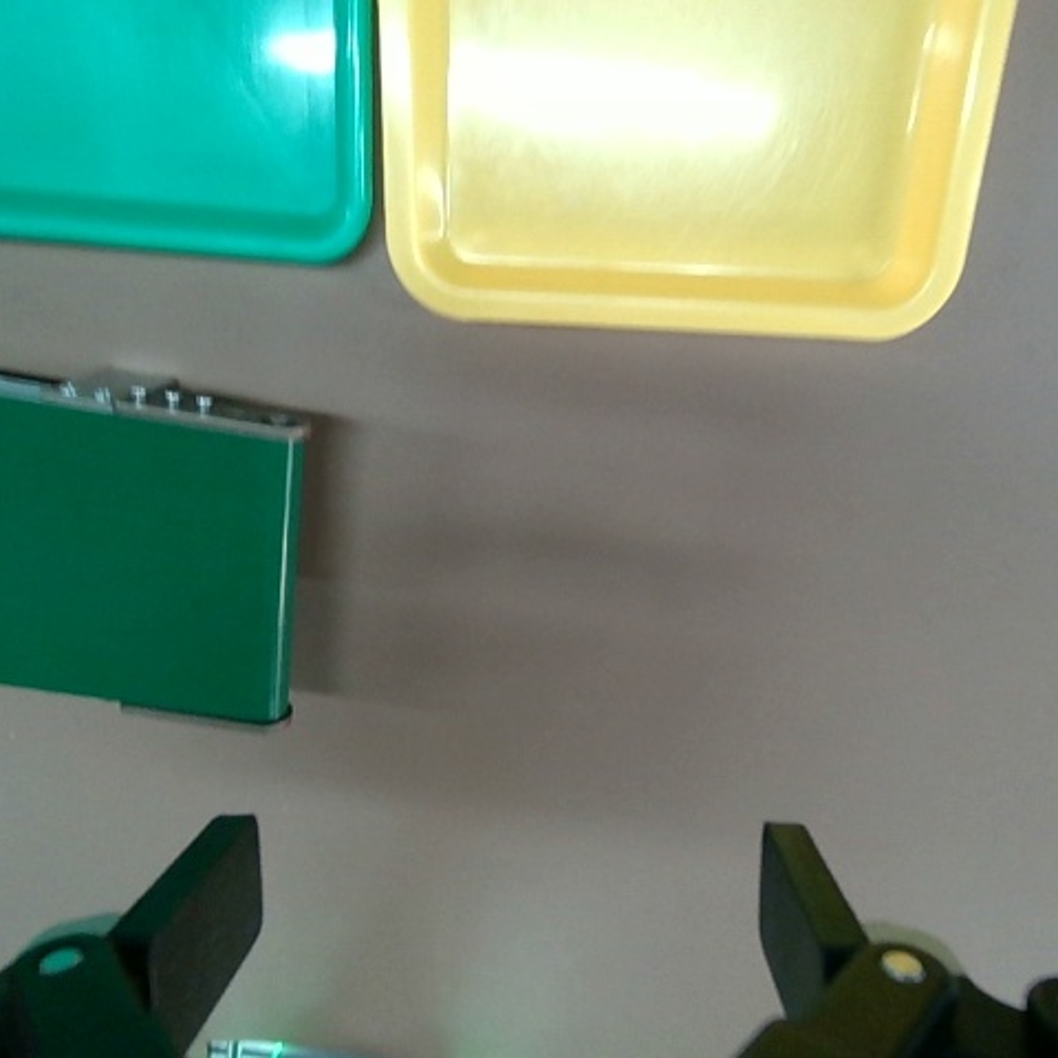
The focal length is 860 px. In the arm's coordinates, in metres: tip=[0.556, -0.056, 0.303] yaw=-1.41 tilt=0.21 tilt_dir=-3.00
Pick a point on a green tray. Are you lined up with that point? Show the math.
Green tray: at (195, 126)
Where the gripper would land: (549, 459)
Error right in the image ≈ -0.162 m
Error up in the image ≈ 0.163 m
Image right, in the arm's axes = (cos(yaw), sin(yaw)) = (cos(-1.41), sin(-1.41)) = (0.160, -0.987)
Image up, in the arm's axes = (-sin(yaw), cos(yaw)) = (0.987, 0.160)
Move = error right × image right + error up × image up = -0.162 × (0.160, -0.987) + 0.163 × (0.987, 0.160) = (0.135, 0.186) m
Goal = tip + move = (0.556, -0.056) + (0.135, 0.186) = (0.691, 0.130) m
Length of the move = √(0.135² + 0.186²) = 0.230 m
Lined up (within 0.02 m)? 0.230 ≥ 0.02, so no
